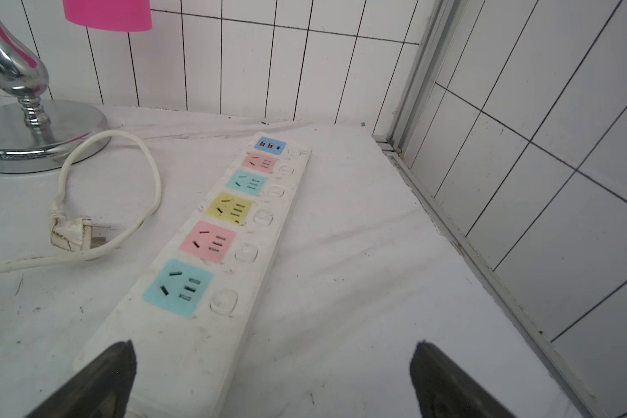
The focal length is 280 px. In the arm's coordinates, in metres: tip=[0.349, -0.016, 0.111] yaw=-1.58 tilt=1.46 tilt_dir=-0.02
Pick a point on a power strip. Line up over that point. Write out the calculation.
Power strip: pixel (185, 312)
Spot straight below the gripper: below the picture
Offset right in the picture ~ -0.049 m
Offset up in the picture ~ 0.056 m
Picture right, in the arm's axes = (cos(yaw), sin(yaw)) = (cos(-1.58), sin(-1.58)) = (-0.009, -1.000)
Picture up, in the arm's axes = (-sin(yaw), cos(yaw)) = (1.000, -0.009)
Move = offset right * picture right + offset up * picture up = -0.049 * (-0.009, -1.000) + 0.056 * (1.000, -0.009) = (0.056, 0.048) m
Target = tip + move = (0.349, -0.016) + (0.056, 0.048) = (0.405, 0.032) m
Length of the move = sqrt(0.056**2 + 0.048**2) = 0.074 m
Already lined up (within 0.02 m)? 0.074 >= 0.02, so no
